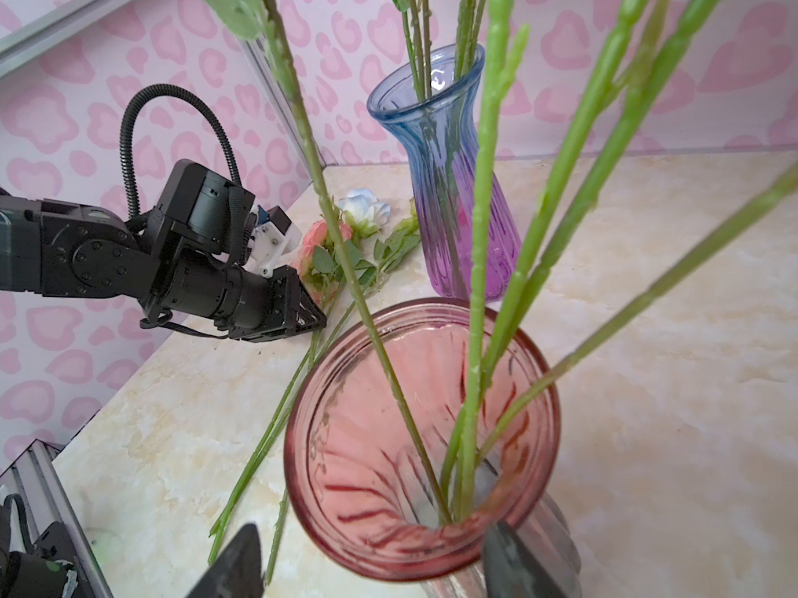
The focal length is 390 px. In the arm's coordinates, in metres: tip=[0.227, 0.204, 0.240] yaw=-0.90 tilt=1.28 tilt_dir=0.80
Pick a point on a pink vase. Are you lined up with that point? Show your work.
Pink vase: pixel (296, 430)
Where the gripper would land if lowered straight down: (395, 567)
Gap right in the picture ≈ -0.038 m
Gap up in the picture ≈ 0.048 m
Picture right, in the arm's axes = (cos(yaw), sin(yaw)) = (cos(-0.90), sin(-0.90)) = (0.622, -0.783)
Picture up, in the arm's axes = (-sin(yaw), cos(yaw)) = (0.783, 0.622)
Move = gap right * picture right + gap up * picture up = -0.038 * (0.622, -0.783) + 0.048 * (0.783, 0.622) = (0.014, 0.060) m
Goal = tip + move = (0.227, 0.204) + (0.014, 0.060) = (0.241, 0.264) m
Distance to move = sqrt(0.014^2 + 0.060^2) = 0.062 m
Lined up (within 0.02 m)? 0.062 >= 0.02, so no
